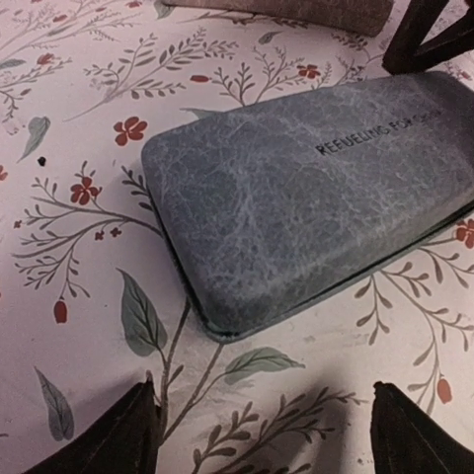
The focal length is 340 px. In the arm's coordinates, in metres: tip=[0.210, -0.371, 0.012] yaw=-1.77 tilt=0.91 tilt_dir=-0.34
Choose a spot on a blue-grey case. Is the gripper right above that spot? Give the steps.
Blue-grey case: pixel (284, 197)
Where the gripper would land: (260, 401)
Error right in the picture ≈ 0.000 m
Error up in the picture ≈ 0.051 m
Picture right, in the arm's axes = (cos(yaw), sin(yaw)) = (cos(-1.77), sin(-1.77)) = (-0.198, -0.980)
Picture up, in the arm's axes = (-sin(yaw), cos(yaw)) = (0.980, -0.198)
Move = error right × picture right + error up × picture up = 0.000 × (-0.198, -0.980) + 0.051 × (0.980, -0.198) = (0.050, -0.010) m
Target = tip + move = (0.210, -0.371) + (0.050, -0.010) = (0.260, -0.381) m
Length of the move = √(0.050² + (-0.010)²) = 0.051 m
Lined up (within 0.02 m)? 0.051 ≥ 0.02, so no
